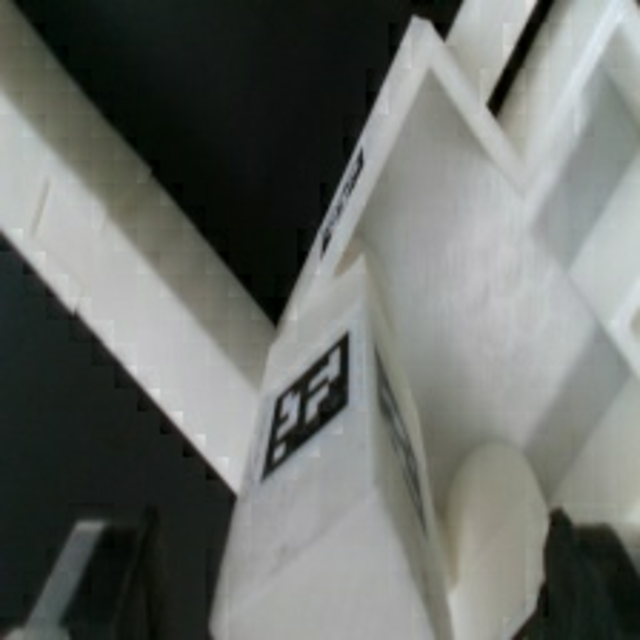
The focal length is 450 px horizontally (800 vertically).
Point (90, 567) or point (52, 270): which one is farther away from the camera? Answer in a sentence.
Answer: As for point (90, 567) and point (52, 270), the farther away is point (52, 270).
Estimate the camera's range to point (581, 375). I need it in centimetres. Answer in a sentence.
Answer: The distance between the lens and point (581, 375) is 15.5cm.
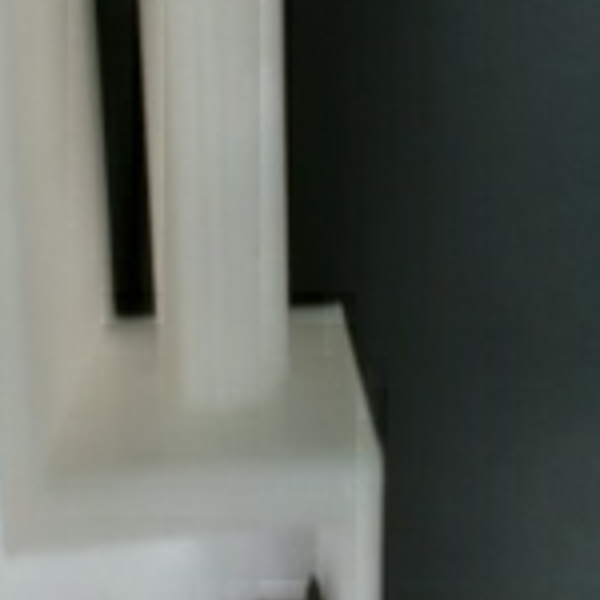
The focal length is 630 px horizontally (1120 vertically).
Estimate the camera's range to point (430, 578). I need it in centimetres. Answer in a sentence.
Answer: The distance between the lens and point (430, 578) is 9.7cm.
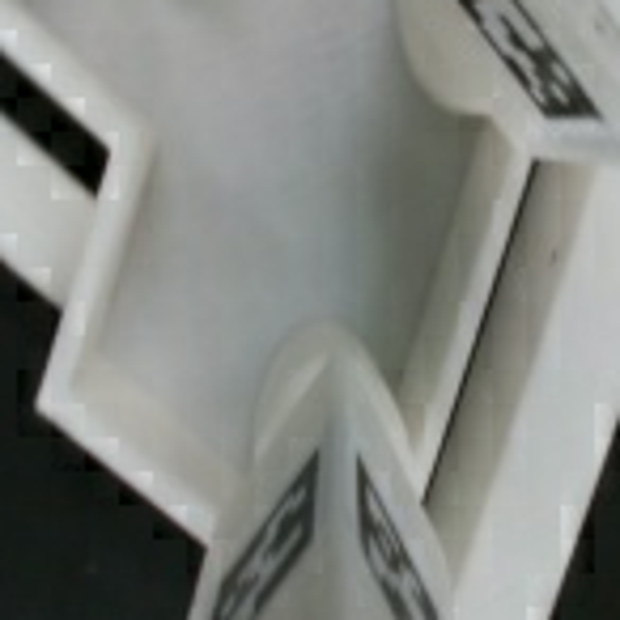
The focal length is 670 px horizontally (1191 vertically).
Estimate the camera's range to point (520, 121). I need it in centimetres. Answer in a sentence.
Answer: The distance between the lens and point (520, 121) is 12.8cm.
